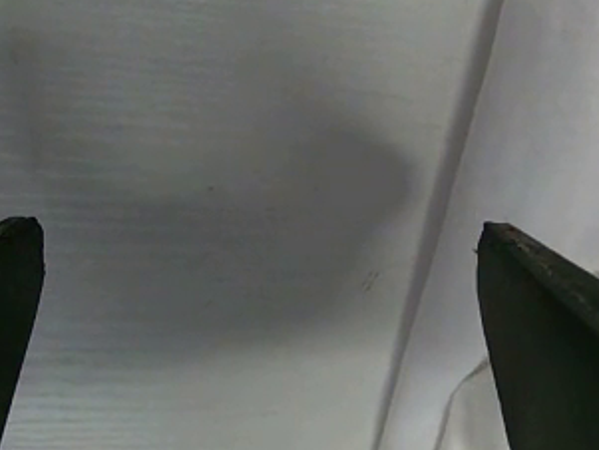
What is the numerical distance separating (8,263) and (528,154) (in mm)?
110

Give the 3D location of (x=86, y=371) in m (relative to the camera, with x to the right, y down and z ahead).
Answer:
(-0.051, 0.034, 0.188)

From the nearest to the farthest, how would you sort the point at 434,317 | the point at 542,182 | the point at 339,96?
the point at 339,96 → the point at 542,182 → the point at 434,317

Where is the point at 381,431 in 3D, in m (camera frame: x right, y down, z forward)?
(0.023, 0.058, 0.228)

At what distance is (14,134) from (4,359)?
0.136 feet

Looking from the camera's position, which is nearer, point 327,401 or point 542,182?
point 542,182

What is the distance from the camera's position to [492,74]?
15.8 cm

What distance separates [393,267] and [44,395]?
0.09 meters

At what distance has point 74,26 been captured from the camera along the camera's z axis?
0.442 feet

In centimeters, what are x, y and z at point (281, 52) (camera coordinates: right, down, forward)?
(-0.3, -3.3, 14.7)

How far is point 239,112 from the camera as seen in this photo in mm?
153

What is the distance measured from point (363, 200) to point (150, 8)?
2.53 inches

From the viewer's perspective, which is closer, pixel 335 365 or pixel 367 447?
pixel 335 365

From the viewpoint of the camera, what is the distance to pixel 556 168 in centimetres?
17.6

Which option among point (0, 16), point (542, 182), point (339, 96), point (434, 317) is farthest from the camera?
point (434, 317)

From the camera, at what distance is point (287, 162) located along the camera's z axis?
0.16m

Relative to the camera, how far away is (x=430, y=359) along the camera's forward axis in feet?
0.69

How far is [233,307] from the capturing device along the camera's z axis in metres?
0.18

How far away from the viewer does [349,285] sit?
7.43 inches

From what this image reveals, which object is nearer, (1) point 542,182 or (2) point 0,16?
(2) point 0,16

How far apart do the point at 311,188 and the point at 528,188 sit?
51mm

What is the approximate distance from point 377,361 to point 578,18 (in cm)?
10.0

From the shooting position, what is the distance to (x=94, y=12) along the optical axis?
0.439 ft
